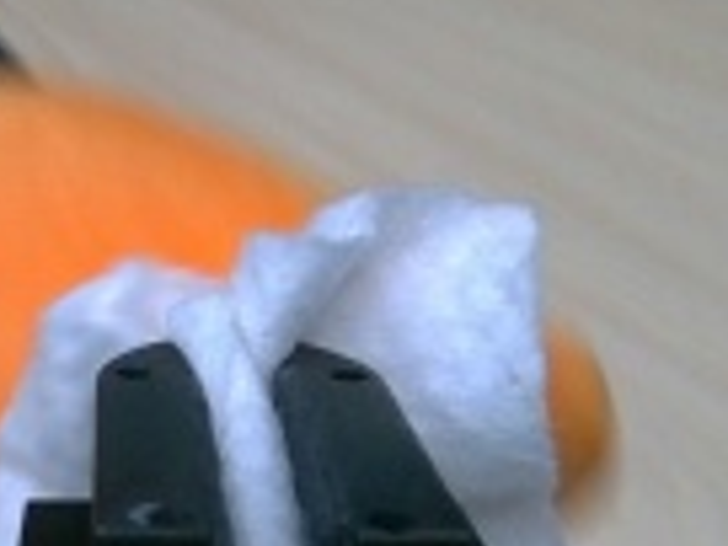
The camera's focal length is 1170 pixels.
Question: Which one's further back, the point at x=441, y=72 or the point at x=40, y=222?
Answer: The point at x=441, y=72

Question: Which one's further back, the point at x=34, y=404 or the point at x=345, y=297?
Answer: The point at x=345, y=297

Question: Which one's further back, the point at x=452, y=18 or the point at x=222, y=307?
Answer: The point at x=452, y=18

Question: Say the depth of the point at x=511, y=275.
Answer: 0.130 m

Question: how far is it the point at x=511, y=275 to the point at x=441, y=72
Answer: 0.273 m

